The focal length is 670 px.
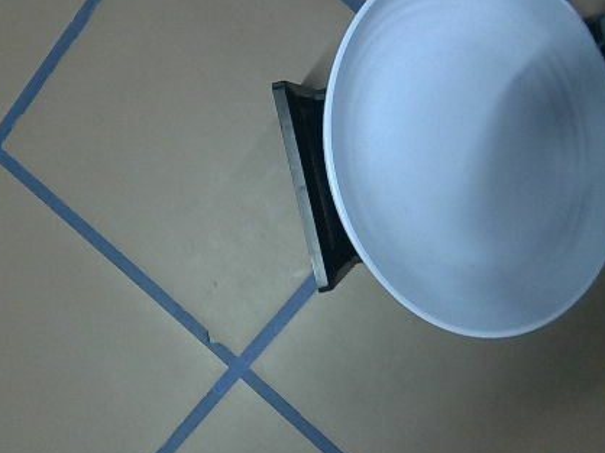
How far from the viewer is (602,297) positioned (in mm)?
416

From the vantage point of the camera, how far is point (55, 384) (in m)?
0.476

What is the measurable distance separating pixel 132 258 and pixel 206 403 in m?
0.112

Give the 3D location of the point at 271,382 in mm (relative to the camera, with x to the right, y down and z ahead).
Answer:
(-21, 106, 454)

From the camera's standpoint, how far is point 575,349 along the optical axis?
16.61 inches

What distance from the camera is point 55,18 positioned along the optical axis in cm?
44.4

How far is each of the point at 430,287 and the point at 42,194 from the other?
27.5 centimetres

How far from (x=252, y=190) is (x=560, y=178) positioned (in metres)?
0.186

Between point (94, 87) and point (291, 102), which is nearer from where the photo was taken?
point (291, 102)

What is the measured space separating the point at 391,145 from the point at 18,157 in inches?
10.43

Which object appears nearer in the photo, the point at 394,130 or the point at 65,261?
the point at 394,130

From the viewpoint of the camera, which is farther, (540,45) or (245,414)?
(245,414)

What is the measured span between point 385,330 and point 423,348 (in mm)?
26

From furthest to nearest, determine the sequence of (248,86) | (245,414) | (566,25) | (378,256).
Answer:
(245,414) > (248,86) > (566,25) > (378,256)

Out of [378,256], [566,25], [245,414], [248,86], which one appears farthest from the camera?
[245,414]

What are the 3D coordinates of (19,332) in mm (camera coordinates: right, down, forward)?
(-203, 76, 475)

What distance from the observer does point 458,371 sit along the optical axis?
0.434 m

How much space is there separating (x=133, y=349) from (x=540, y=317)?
0.268 metres

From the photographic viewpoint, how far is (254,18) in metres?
0.425

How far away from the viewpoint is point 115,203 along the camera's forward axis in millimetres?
453

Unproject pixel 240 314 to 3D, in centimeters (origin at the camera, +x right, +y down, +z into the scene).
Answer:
(-4.1, 5.9, 45.0)

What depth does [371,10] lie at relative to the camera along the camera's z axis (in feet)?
1.035

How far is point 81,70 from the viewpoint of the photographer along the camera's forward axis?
1.462 ft
